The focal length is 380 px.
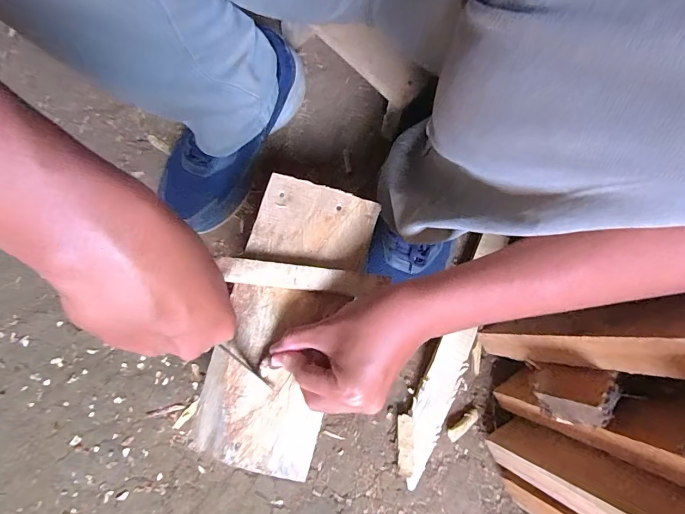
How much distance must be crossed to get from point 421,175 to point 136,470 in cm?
45.4

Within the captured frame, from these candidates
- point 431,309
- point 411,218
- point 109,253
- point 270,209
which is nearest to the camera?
point 109,253

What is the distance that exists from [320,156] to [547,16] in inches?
17.57

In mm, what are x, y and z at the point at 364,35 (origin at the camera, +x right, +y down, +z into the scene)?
(23, -254, 450)

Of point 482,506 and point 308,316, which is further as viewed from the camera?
point 482,506

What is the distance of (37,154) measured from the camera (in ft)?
0.46

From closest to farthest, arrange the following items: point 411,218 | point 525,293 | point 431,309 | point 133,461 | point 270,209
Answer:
point 525,293 → point 431,309 → point 411,218 → point 270,209 → point 133,461

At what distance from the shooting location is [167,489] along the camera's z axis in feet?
1.38

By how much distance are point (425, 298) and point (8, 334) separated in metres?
0.51

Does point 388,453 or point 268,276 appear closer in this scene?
point 268,276

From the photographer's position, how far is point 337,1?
1.202 feet

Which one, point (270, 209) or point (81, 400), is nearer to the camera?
point (270, 209)

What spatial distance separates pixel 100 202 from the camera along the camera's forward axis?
0.15 meters

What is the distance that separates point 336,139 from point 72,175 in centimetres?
44.4

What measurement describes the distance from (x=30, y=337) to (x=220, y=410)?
0.999 ft

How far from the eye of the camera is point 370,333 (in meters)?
0.29

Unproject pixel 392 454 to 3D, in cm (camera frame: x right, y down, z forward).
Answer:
(5.9, 23.8, 45.6)

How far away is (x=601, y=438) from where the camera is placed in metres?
0.32

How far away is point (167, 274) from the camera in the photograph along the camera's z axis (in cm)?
18.2

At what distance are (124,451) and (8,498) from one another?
0.468 feet

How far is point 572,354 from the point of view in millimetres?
348

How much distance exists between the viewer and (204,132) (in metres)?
0.44

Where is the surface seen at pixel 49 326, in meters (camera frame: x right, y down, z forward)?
(-0.375, 0.090, 0.457)
